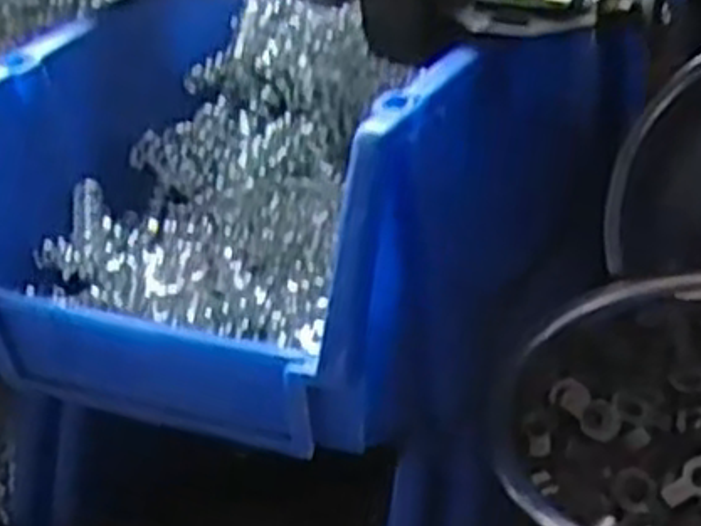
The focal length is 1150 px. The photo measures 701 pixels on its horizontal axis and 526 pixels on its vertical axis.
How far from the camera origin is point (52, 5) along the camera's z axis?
0.597 meters

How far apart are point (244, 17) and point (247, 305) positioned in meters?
0.196

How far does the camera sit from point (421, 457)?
1.585 feet

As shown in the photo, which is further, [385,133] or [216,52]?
[216,52]

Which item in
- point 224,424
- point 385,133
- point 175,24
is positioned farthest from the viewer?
point 175,24

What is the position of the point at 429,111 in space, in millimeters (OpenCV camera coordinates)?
(29, -55, 429)

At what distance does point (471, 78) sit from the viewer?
456mm

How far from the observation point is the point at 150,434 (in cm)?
56.6

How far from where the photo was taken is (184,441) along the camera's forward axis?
562 mm

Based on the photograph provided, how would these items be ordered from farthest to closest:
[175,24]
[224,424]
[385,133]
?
[175,24]
[224,424]
[385,133]

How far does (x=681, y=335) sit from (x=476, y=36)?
187 millimetres

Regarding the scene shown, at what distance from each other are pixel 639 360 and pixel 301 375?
0.635 ft

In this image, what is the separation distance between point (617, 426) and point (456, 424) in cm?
7.2

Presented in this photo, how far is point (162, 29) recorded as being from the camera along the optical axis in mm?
588

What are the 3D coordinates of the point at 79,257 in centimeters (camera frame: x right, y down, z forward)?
(-11.5, -0.2, 50.7)

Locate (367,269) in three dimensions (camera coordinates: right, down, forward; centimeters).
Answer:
(0.6, 0.3, 40.9)

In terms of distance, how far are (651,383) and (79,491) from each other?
279mm

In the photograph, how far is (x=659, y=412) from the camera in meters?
0.510

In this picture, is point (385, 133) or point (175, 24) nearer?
point (385, 133)

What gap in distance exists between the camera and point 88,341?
0.488m

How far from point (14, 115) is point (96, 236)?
0.062 meters

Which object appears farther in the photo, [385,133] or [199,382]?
[199,382]

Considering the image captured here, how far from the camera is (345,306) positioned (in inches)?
15.99
